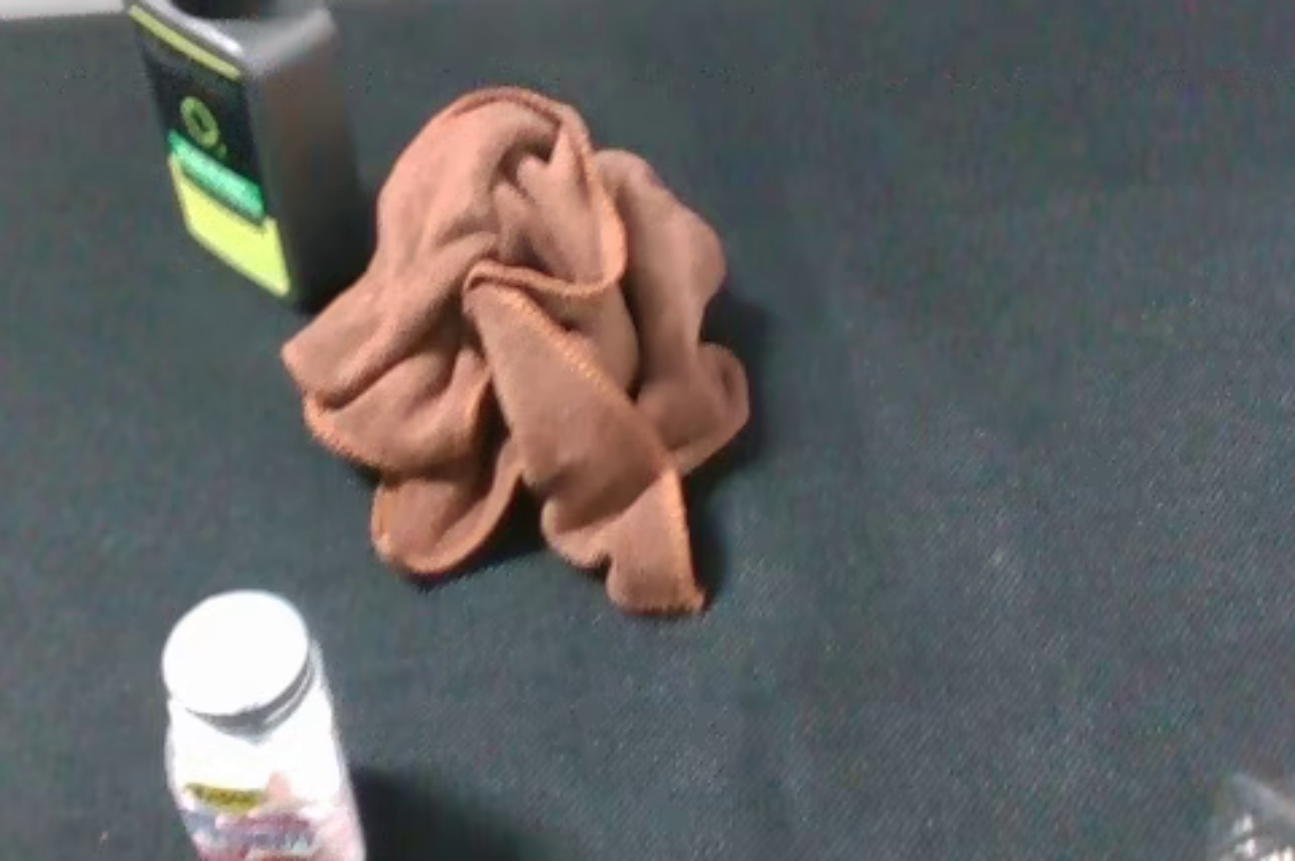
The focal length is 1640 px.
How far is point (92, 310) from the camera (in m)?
0.55
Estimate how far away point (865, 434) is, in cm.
50.1
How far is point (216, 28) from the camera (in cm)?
47.0
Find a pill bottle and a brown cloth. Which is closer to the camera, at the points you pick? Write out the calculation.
Pill bottle: at (257, 768), depth ~ 36.1 cm
Brown cloth: at (512, 345), depth ~ 44.1 cm
Comparison: 36.1 < 44.1
Closer to the camera: pill bottle
